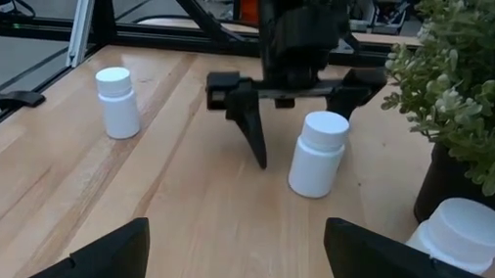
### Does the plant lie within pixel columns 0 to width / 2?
No

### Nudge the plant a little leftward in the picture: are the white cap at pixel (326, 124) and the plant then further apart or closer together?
Closer together

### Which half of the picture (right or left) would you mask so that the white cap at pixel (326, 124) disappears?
Right

